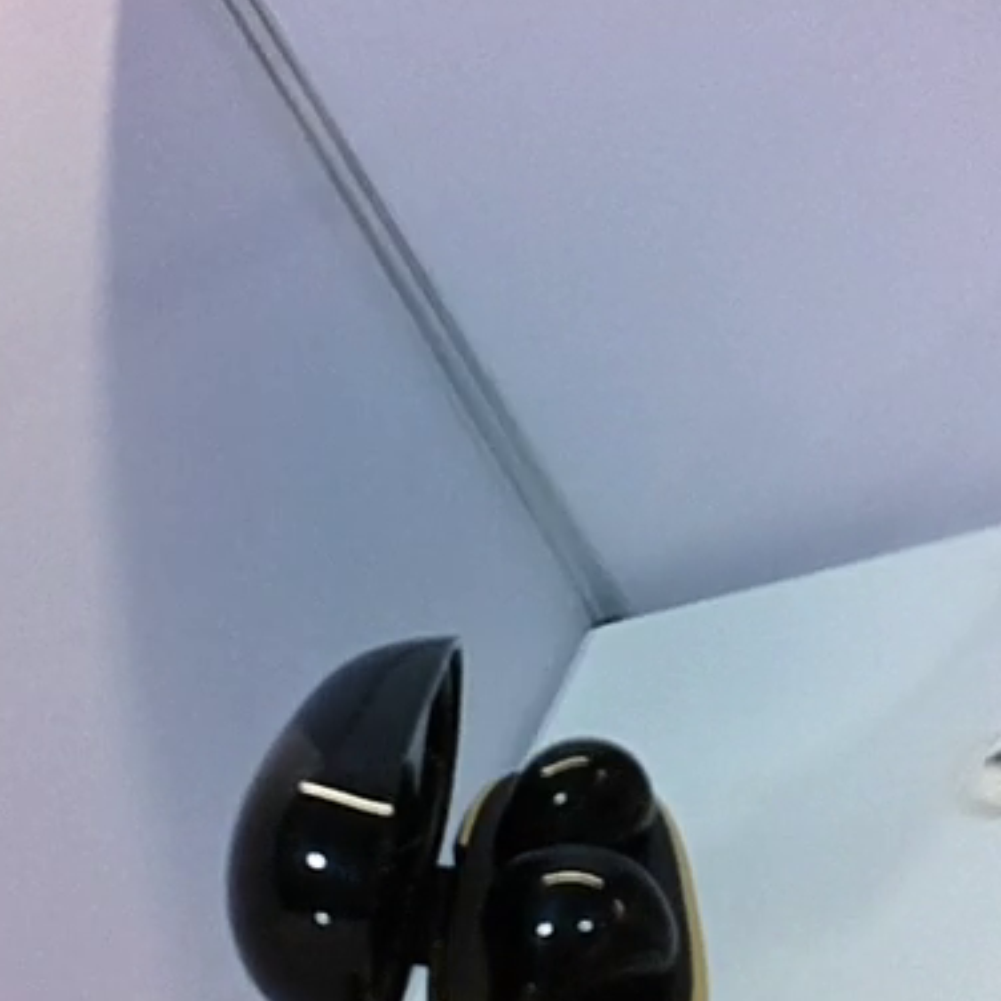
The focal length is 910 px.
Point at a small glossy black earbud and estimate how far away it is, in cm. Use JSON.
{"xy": [579, 792], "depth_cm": 7.9}
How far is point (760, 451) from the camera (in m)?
0.810
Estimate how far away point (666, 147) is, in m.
0.673
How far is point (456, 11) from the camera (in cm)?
65.1
